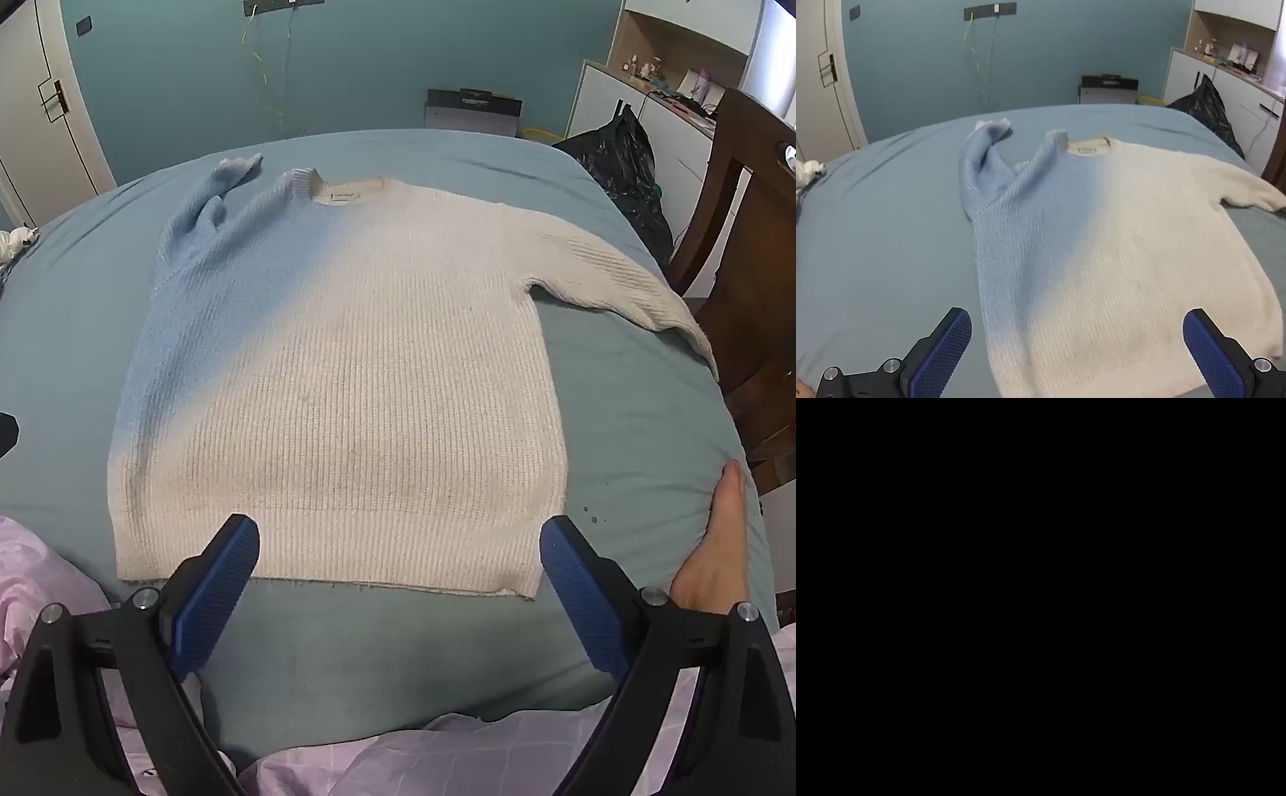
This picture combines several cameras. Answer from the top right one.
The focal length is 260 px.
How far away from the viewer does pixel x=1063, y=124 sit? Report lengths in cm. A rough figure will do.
86
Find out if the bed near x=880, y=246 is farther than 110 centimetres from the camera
no
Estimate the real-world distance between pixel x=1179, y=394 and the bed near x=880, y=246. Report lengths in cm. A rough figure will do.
65
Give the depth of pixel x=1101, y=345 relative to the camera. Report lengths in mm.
322
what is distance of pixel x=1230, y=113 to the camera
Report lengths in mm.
1254
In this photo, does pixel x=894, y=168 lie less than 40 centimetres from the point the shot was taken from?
no
